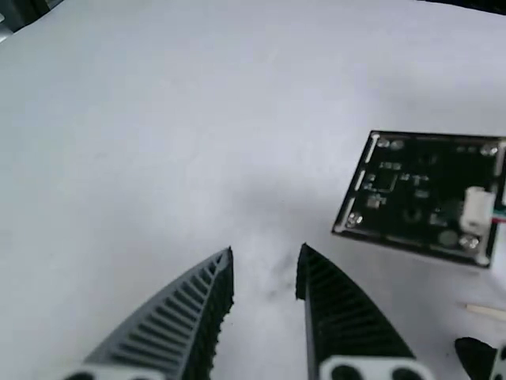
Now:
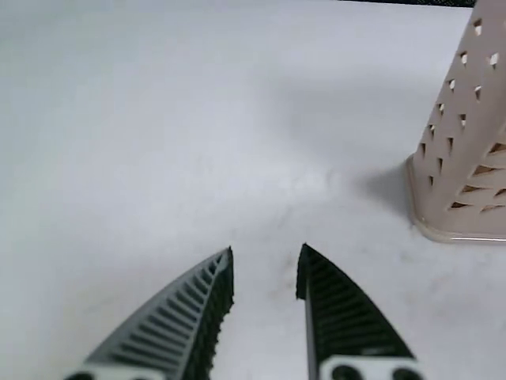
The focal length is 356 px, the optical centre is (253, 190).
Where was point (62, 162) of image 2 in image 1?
[168, 128]
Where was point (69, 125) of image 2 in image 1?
[178, 94]
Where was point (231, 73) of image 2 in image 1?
[341, 67]
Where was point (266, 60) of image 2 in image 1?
[381, 59]
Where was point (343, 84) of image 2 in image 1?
[463, 97]
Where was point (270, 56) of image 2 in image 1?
[385, 55]
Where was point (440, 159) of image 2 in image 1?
out of view
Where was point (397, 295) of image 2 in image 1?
[496, 335]
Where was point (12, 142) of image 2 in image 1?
[123, 101]
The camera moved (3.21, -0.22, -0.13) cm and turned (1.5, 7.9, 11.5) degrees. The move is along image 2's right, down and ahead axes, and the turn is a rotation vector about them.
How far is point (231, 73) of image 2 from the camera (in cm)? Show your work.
Match in image 1: (341, 67)
Lens distortion: small
With the camera's turn undone = (341, 67) rotated by (-1.5, -7.9, -11.5) degrees = (266, 70)
Disparity in x = 266 - 231 = 35 px
Pixels from centre = 266 - 253 = 13 px
Depth = (focal length · move right - pixels from centre · move ahead) / disparity = (356 · 3.21 - 13 · (-0.13)) / 35 = (1142.76 - (-1.69)) / 35 = 1144.45 / 35 = 32.7 cm
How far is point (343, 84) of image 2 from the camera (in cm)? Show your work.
Match in image 1: (463, 97)
Lens distortion: small
With the camera's turn undone = (463, 97) rotated by (-1.5, -7.9, -11.5) degrees = (381, 80)
Disparity in x = 381 - 343 = 38 px
Pixels from centre = 381 - 253 = 128 px
Depth = (focal length · move right - pixels from centre · move ahead) / disparity = (356 · 3.21 - 128 · (-0.13)) / 38 = (1142.76 - (-16.64)) / 38 = 1159.4 / 38 = 30.5 cm
